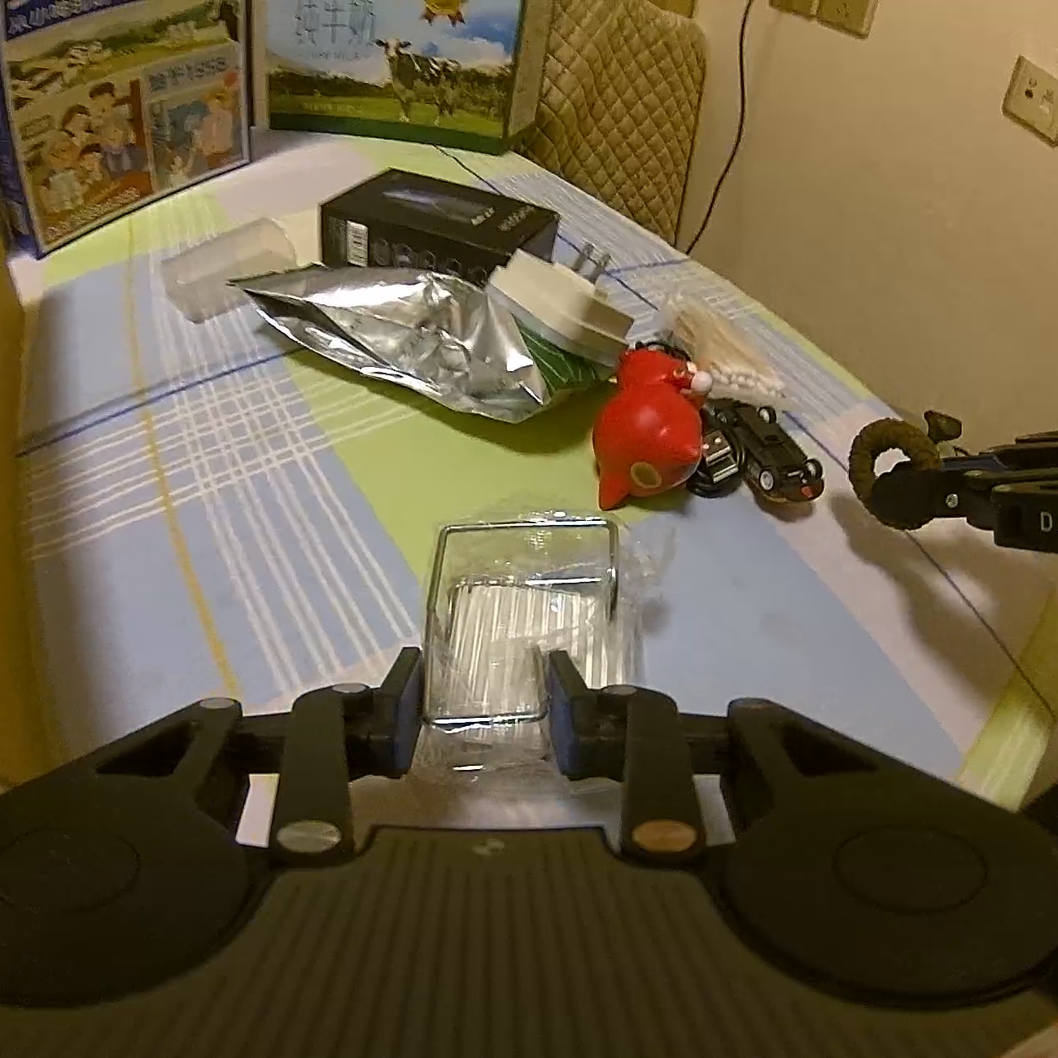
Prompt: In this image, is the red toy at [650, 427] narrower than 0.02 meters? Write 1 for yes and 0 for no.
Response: 0

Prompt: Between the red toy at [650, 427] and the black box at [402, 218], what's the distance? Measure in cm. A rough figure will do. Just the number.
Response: 20

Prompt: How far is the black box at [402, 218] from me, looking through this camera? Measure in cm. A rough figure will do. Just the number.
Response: 31

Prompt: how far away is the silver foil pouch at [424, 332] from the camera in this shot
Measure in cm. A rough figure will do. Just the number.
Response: 27

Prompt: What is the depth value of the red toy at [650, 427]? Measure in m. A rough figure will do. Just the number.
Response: 0.22

